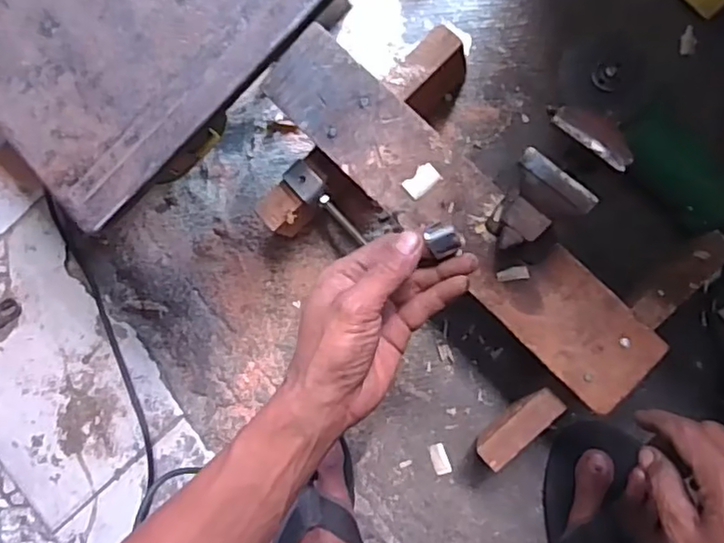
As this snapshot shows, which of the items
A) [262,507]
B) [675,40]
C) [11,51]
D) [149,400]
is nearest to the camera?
[262,507]

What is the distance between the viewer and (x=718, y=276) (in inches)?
22.58

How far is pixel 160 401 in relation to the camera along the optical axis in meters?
0.66

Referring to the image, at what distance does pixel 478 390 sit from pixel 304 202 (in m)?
0.26

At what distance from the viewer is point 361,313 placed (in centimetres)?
37.5

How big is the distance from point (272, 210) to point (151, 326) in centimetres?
21.4

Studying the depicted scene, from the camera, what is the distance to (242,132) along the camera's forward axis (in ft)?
2.19

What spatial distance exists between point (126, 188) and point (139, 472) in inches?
14.38

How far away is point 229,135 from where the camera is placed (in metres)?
0.67

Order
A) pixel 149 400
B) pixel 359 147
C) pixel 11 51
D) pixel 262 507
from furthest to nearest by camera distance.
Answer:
pixel 149 400, pixel 359 147, pixel 11 51, pixel 262 507

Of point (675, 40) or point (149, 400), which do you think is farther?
point (149, 400)

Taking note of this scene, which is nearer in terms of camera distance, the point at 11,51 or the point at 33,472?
the point at 11,51

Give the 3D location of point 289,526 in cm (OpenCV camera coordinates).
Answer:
(-6.9, 24.5, 58.6)

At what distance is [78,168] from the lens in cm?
43.4

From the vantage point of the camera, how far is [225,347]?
0.66 meters

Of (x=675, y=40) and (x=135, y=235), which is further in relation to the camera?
(x=135, y=235)

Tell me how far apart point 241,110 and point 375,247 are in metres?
0.33

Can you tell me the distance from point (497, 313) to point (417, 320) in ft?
0.35

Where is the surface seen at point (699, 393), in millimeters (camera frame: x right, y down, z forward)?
(312, 112, 563)

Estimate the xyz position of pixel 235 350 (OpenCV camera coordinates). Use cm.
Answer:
(-13.7, 8.5, 66.0)

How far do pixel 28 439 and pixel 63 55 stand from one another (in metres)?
0.45

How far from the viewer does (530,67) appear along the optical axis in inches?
24.31

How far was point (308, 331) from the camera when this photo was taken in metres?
0.39
